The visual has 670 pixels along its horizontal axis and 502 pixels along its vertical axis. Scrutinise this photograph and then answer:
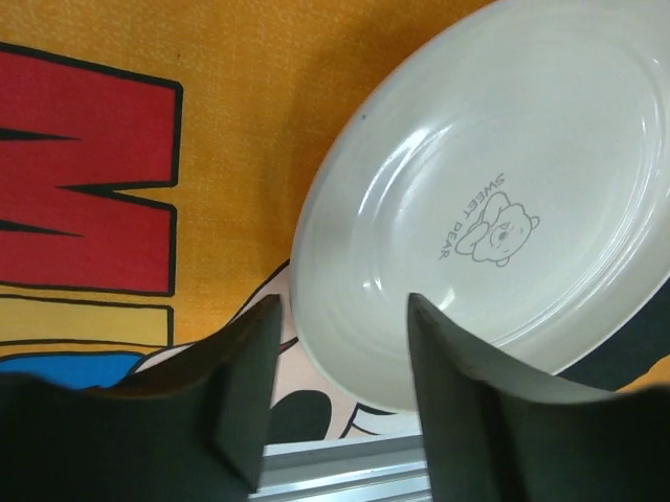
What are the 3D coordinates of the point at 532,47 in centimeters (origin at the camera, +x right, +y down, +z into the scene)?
(6.4, -6.9, 13.6)

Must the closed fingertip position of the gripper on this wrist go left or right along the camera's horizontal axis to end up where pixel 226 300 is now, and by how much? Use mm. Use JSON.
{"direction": "left", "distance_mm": 47}

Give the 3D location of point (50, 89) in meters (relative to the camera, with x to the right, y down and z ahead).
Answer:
(-0.081, -0.046, 0.113)

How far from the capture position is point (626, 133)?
0.176 metres

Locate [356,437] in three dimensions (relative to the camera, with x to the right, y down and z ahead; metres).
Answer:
(0.010, 0.113, 0.247)

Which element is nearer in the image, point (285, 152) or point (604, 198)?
point (285, 152)

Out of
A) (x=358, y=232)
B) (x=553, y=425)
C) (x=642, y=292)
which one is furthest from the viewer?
(x=642, y=292)

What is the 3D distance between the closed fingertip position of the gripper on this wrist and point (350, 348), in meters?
0.048

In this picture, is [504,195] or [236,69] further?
[504,195]

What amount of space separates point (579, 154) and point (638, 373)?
0.235 m

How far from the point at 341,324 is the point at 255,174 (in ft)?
0.252

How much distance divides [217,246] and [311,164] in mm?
47

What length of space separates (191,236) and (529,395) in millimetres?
123

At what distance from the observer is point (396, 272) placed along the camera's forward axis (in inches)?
7.28

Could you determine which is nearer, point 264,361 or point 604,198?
point 264,361

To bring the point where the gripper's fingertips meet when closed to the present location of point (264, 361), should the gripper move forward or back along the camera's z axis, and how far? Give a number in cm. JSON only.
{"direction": "back", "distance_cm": 2.0}

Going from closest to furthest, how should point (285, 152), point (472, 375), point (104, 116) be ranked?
1. point (472, 375)
2. point (104, 116)
3. point (285, 152)

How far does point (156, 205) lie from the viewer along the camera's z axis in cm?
13.9

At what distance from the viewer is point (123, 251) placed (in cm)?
14.3

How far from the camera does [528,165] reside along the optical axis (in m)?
0.174

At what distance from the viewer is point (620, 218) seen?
0.672 ft

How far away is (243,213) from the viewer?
0.151 m

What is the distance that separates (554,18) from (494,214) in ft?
0.266

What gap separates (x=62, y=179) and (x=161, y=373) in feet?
0.275

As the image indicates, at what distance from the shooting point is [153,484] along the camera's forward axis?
63 millimetres

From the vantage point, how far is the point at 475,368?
82 mm

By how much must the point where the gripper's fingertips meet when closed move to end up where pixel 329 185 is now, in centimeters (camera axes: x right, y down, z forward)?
(-0.4, -4.0, -2.0)
